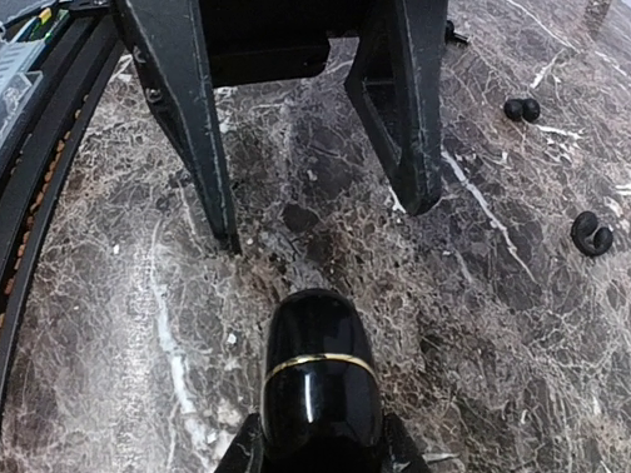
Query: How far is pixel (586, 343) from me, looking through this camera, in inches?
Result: 6.9
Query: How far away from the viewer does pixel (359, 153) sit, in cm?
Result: 23.4
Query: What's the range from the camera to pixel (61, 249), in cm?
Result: 18.3
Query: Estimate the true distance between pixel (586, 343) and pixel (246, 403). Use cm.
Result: 15.8
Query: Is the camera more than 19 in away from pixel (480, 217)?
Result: no
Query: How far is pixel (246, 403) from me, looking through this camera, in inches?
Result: 6.0
